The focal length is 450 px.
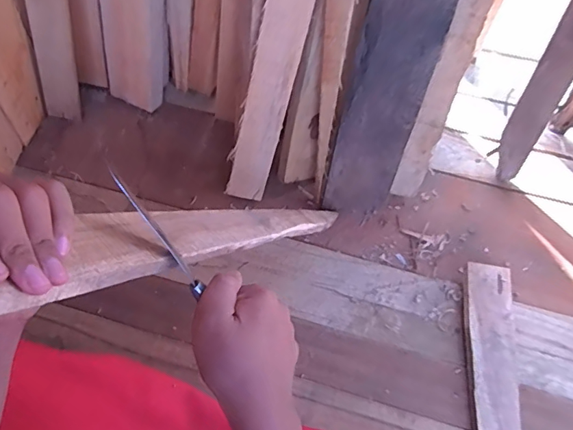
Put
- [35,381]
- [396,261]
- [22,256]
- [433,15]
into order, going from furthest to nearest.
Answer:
[396,261], [433,15], [35,381], [22,256]

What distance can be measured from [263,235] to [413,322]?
320 millimetres

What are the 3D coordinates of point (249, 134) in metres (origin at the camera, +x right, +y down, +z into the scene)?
(-0.057, -0.111, 0.657)

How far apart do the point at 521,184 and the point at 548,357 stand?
281 millimetres

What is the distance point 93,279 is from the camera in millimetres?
247

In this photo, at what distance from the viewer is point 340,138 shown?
0.658 meters

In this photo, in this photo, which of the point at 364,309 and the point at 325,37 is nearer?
the point at 325,37

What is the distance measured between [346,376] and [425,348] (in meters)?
0.122

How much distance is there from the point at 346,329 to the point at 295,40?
38.4cm

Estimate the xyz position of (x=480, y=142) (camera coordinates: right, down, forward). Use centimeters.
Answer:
(32.0, -11.7, 86.7)

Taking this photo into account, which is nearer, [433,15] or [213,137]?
[433,15]

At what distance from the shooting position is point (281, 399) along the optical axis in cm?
31.9

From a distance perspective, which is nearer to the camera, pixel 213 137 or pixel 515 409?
pixel 515 409

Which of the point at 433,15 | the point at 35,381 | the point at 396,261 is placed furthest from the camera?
the point at 396,261

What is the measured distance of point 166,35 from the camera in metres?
0.746

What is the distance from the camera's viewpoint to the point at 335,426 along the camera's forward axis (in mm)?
574

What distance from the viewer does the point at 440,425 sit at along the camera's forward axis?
1.975 feet

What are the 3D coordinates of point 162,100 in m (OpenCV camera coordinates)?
(-0.222, -0.199, 0.798)

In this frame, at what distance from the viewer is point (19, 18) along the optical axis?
618 mm

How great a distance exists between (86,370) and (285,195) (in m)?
0.401

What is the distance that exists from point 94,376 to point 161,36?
520 millimetres

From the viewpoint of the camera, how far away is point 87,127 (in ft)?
2.436

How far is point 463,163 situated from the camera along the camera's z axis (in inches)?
33.00
